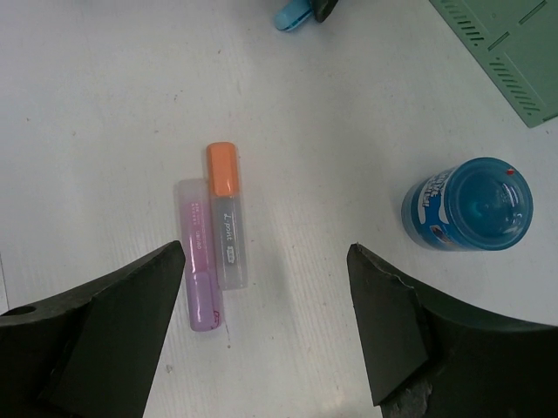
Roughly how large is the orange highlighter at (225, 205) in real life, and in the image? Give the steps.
Physical size ≈ 11.5 cm
Edge pixels: (220, 143), (233, 289)
Size in pixels = √((233 - 220)² + (289 - 143)²) = 147 px
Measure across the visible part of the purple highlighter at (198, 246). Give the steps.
Physical size ≈ 11.5 cm
Edge pixels: (191, 180), (208, 330)
Size in pixels = √((208 - 191)² + (330 - 180)²) = 151 px
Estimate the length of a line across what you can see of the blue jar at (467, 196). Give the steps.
Physical size ≈ 6.0 cm
Edge pixels: (467, 161), (467, 249)
Size in pixels = 249 - 161 = 88 px
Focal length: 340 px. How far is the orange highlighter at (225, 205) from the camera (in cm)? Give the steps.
Distance = focal length · physical size / size in pixels = 340 · 11.5 / 147 = 26.6 cm
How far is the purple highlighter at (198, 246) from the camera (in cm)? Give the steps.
Distance = focal length · physical size / size in pixels = 340 · 11.5 / 151 = 25.9 cm
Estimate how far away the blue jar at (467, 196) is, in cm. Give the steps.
Distance = focal length · physical size / size in pixels = 340 · 6.0 / 88 = 23.2 cm
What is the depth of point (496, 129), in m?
0.313
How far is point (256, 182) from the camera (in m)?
0.286
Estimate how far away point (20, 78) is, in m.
0.278
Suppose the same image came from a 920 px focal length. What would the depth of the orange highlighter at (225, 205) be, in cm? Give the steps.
Distance = focal length · physical size / size in pixels = 920 · 11.5 / 147 = 72.0 cm
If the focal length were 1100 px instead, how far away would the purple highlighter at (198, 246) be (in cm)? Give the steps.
Distance = focal length · physical size / size in pixels = 1100 · 11.5 / 151 = 83.8 cm
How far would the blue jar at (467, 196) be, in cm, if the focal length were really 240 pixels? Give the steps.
Distance = focal length · physical size / size in pixels = 240 · 6.0 / 88 = 16.4 cm
